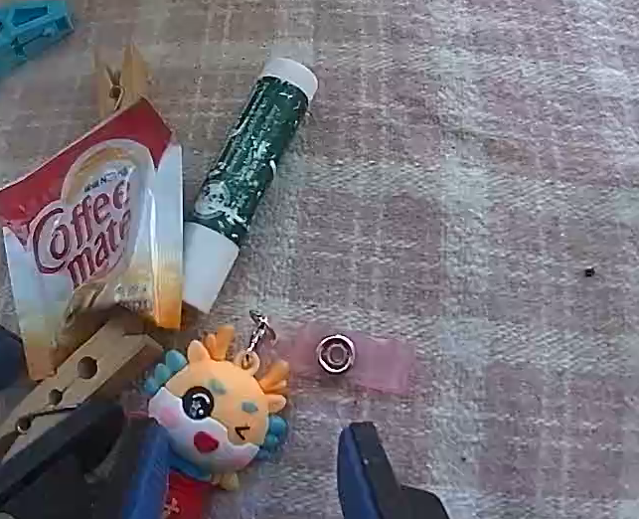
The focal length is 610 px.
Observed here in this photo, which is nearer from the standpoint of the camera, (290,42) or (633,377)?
(633,377)

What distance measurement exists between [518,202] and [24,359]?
0.133m

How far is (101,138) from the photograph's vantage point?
0.155 metres

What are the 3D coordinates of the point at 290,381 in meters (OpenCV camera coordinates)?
(-0.007, 0.029, 0.142)

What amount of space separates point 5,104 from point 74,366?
0.329ft

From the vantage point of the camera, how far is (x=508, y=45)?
17.0 cm

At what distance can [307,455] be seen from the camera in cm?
13.6

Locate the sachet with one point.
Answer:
[91,238]

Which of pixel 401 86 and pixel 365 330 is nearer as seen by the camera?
pixel 365 330

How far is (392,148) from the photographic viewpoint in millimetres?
161

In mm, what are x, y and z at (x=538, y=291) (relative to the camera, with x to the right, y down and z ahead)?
(54, 8, 144)

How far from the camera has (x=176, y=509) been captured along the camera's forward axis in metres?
0.127

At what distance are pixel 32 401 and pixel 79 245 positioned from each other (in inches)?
1.64

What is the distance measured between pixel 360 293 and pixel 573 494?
0.071 metres

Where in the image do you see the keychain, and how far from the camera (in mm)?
[216,412], 127 mm

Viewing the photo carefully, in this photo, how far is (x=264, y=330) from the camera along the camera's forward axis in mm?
147

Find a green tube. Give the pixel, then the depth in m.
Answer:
(250,158), 0.148 m

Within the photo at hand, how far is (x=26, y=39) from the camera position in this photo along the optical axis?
0.589 feet

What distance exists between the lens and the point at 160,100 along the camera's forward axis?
6.85 inches

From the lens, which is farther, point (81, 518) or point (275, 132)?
point (275, 132)
